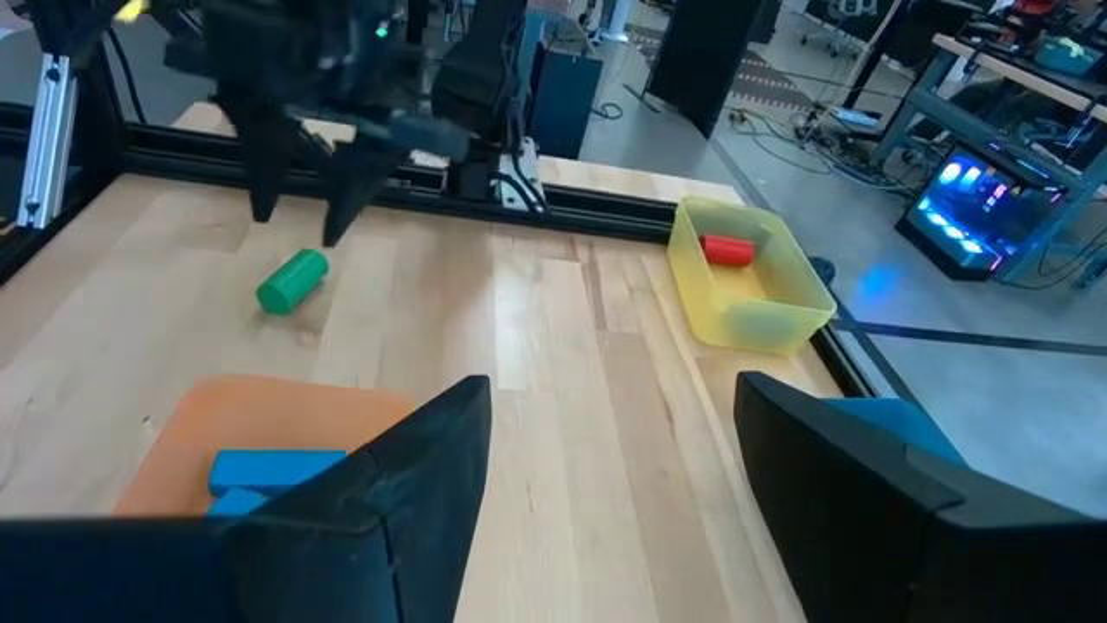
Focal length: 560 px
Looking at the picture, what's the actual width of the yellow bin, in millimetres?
160
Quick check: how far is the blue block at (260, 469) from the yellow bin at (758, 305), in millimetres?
417
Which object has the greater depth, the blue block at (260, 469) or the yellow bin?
yellow bin
